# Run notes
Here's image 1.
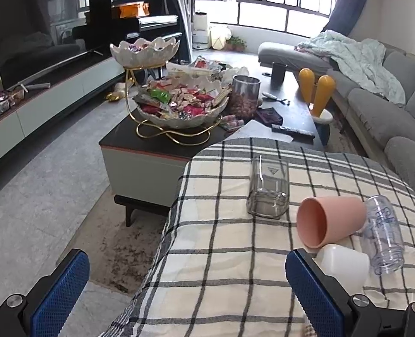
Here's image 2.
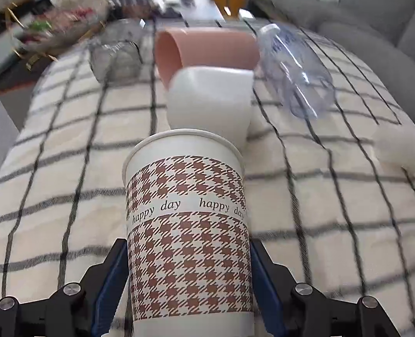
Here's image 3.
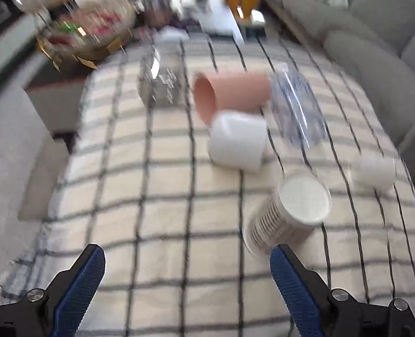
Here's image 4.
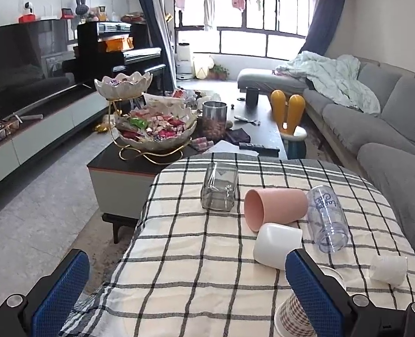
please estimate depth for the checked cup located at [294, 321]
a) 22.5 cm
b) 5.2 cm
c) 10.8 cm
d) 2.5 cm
a)
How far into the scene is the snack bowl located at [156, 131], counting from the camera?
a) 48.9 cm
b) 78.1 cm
b)
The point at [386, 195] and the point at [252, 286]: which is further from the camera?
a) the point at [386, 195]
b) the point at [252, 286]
a)
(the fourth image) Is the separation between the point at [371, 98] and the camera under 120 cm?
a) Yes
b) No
b)
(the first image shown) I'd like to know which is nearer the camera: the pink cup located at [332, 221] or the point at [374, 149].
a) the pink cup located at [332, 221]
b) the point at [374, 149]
a)
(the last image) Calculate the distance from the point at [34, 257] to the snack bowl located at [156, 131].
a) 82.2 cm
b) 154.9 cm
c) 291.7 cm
a)
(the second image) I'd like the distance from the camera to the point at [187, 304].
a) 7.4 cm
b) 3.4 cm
a)
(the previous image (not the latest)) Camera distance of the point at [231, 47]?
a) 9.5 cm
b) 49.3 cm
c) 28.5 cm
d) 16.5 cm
b)
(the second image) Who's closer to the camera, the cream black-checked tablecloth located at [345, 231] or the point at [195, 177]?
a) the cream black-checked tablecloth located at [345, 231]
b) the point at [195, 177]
b)
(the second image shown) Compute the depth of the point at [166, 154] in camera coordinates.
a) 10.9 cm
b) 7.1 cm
a)
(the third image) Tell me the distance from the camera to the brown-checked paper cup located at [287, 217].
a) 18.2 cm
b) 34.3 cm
a)
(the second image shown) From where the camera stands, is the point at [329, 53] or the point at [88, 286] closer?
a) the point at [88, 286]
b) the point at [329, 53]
a)
